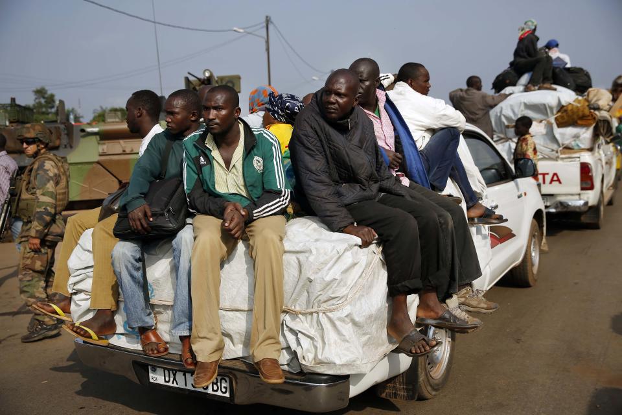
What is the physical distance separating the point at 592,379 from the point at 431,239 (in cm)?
168

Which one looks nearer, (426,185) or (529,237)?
(426,185)

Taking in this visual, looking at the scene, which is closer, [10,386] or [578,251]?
[10,386]

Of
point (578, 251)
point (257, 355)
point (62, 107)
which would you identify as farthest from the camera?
point (62, 107)

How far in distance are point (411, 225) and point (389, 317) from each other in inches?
21.0

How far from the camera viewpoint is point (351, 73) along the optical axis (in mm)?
3365

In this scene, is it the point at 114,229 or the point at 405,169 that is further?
the point at 405,169

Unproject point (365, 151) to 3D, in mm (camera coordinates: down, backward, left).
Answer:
(-364, -3463, -356)

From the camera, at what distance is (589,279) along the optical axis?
6.24 metres

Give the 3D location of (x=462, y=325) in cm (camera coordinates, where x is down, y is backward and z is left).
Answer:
(71, -320, -91)

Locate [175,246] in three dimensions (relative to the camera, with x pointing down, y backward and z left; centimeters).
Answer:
(22, -302, 77)

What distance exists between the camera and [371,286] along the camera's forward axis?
110 inches

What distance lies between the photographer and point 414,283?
9.59ft

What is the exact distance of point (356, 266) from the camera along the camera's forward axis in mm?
2744

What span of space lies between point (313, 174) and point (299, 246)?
585 millimetres

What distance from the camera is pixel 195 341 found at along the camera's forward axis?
2.80 metres

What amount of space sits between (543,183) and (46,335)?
735 cm

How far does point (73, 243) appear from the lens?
3.67 metres

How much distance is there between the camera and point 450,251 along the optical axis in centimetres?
340

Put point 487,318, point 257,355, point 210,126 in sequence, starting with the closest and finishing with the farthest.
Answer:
point 257,355, point 210,126, point 487,318

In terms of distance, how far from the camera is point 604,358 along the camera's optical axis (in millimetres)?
4062

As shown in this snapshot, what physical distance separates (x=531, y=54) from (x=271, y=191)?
9324 mm

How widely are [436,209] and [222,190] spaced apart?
138cm
